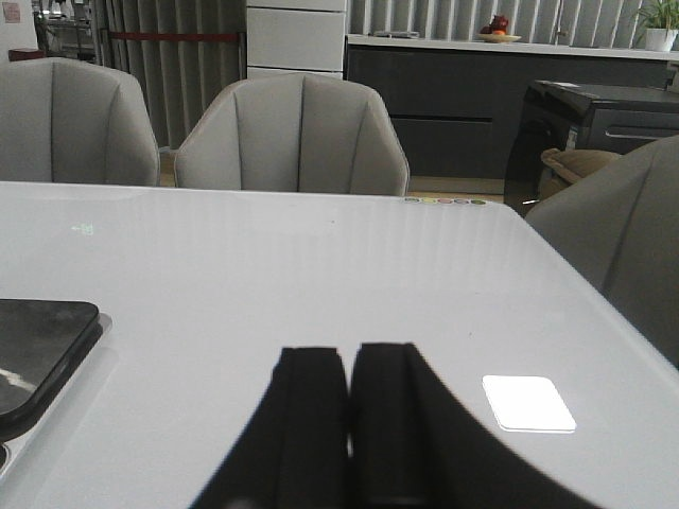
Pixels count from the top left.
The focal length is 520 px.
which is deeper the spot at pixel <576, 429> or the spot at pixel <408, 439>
The spot at pixel <576, 429>.
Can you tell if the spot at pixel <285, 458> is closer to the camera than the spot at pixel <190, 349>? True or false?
True.
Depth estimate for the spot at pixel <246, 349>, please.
Approximately 46.0 cm.
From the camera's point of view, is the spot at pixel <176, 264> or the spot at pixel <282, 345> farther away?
The spot at pixel <176, 264>.
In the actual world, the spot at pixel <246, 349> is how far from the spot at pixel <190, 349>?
Approximately 4.8 cm.
